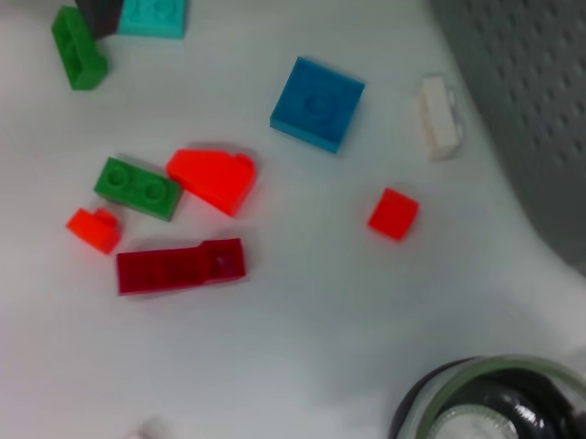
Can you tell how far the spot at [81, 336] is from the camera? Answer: 23.4 cm
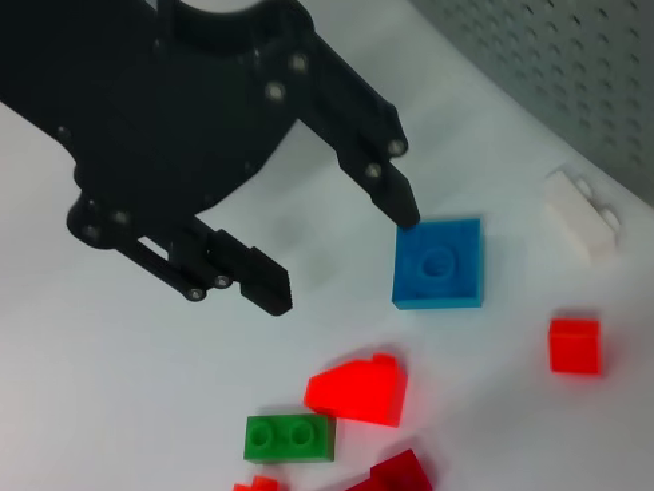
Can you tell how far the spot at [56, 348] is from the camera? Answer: 35.7 cm
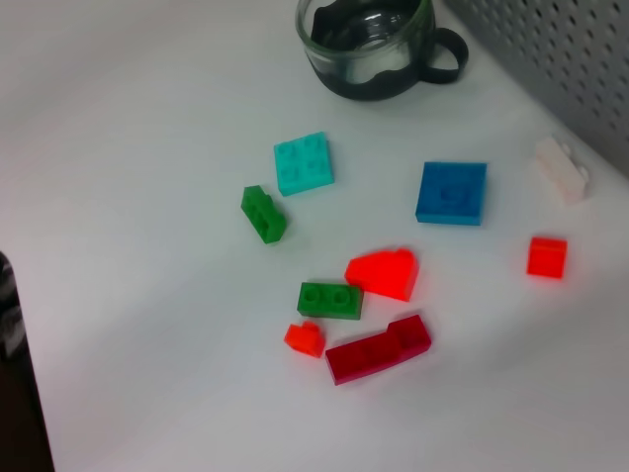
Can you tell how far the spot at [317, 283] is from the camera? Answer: 30.9 cm
